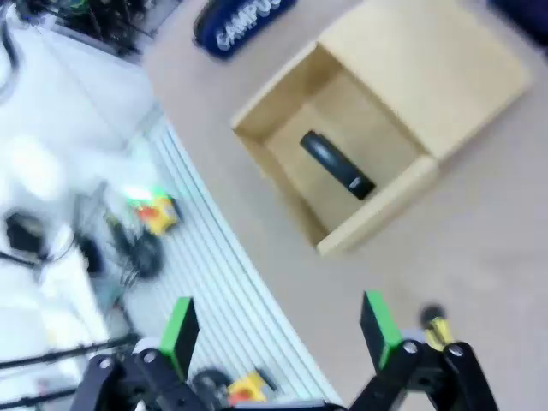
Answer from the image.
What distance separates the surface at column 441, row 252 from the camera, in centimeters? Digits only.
37.7
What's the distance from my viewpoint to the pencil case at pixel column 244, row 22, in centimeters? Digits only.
51.2
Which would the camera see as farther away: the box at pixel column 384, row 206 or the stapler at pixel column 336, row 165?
stapler
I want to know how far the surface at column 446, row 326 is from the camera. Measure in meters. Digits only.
0.363
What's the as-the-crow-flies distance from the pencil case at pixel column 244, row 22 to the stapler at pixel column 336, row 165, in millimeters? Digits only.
341
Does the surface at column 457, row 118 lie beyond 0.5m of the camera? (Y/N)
N
